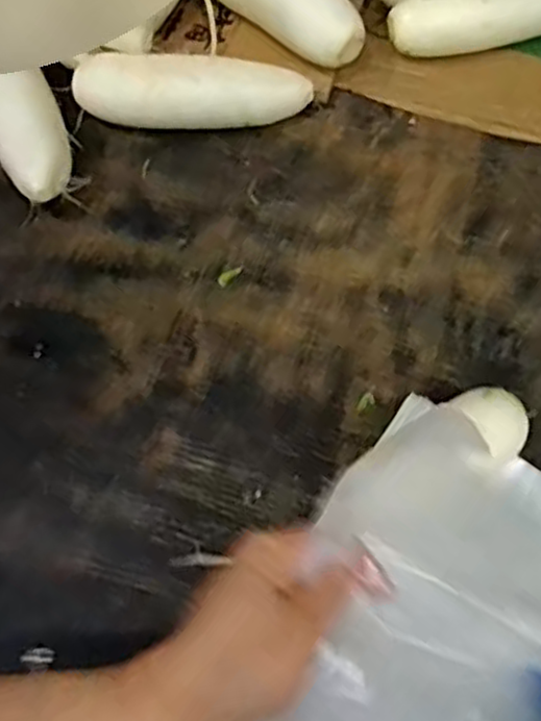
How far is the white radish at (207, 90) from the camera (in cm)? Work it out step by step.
Edges: (71, 90), (314, 95)
Actual size ≈ 20.7 cm
Size in the image = sqrt((314 - 71)^2 + (95 - 90)^2) = 243 px
Focal length ≈ 770 px
Depth = focal length * actual size / size in the image = 770 * 20.7 / 243 = 65.6 cm
